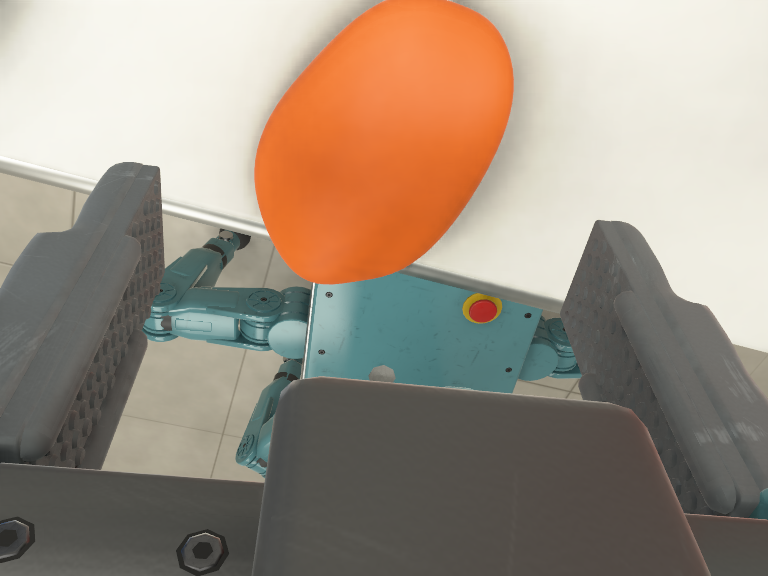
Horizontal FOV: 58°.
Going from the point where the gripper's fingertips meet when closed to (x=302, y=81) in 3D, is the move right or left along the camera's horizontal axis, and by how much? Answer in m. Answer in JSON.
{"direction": "left", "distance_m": 0.020}

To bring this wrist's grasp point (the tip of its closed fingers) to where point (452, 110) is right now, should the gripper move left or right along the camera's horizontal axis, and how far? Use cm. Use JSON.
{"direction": "right", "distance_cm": 1.9}

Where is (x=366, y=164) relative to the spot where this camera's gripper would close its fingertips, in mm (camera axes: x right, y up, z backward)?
(-3, 22, -17)

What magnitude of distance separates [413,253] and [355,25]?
0.06 meters

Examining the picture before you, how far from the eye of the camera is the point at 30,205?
1029 mm

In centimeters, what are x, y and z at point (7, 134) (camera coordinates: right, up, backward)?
(-10.9, 4.4, -19.9)

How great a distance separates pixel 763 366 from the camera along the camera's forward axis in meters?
1.26

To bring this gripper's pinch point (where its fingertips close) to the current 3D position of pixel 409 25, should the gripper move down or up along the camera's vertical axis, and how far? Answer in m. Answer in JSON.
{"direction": "up", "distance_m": 0.053}

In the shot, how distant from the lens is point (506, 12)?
0.18 meters

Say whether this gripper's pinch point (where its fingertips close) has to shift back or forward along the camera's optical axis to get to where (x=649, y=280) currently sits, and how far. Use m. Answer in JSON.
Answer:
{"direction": "back", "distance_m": 0.022}

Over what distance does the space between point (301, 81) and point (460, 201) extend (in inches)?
2.07

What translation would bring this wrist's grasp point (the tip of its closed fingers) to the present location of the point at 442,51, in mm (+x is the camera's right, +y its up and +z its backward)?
(16, 47, -8)

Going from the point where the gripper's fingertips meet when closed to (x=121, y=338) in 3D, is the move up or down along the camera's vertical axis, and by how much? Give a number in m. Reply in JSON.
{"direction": "down", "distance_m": 0.019}

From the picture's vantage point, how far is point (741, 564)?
2.90 inches

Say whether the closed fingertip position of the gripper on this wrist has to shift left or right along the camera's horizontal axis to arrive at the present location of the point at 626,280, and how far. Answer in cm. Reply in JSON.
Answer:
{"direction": "right", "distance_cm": 5.0}

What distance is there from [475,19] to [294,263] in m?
0.08

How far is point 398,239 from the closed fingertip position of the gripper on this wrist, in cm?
3.4

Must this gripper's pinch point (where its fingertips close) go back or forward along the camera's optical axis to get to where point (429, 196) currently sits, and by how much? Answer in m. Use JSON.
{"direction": "forward", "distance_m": 0.025}

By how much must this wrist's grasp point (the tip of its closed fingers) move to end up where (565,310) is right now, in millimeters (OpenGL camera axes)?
(46, -15, -9)

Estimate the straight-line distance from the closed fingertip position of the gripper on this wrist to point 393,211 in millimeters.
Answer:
27
